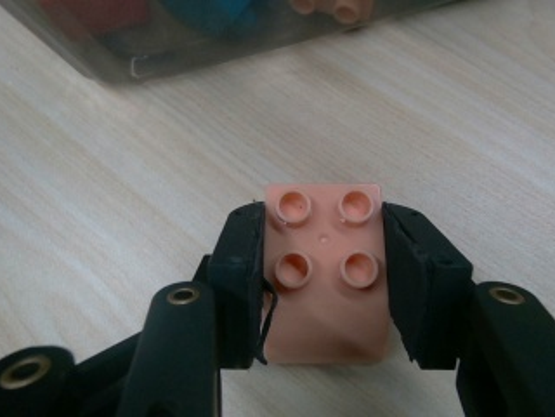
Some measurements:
Relative to the camera, the pale wood-grain table at (54, 198) sits at a depth of 5.3 in.
The camera is separated from the peach brick at (323, 268) by 3.6 in.
Behind point (460, 198), at a greater camera distance, sits point (7, 63), by 1.4 in.
The camera is separated from point (182, 94) by 5.6 in.
Point (410, 65) lies at roughly 5.4 in from the camera.
The z-distance from the camera to point (313, 124) is 5.3 in.
